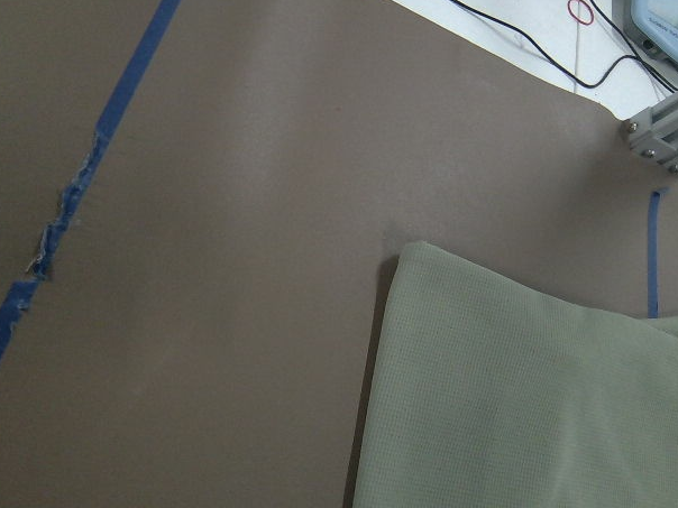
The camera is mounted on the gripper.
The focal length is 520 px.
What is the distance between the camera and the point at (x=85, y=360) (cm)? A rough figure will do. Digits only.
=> 24
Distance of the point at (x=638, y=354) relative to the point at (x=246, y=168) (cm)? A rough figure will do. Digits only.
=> 30
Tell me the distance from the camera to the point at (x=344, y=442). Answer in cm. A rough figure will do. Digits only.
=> 28
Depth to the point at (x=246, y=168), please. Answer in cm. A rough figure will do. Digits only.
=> 31
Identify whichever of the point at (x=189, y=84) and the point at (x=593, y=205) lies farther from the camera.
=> point at (x=593, y=205)
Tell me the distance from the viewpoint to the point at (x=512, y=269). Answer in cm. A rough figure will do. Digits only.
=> 36
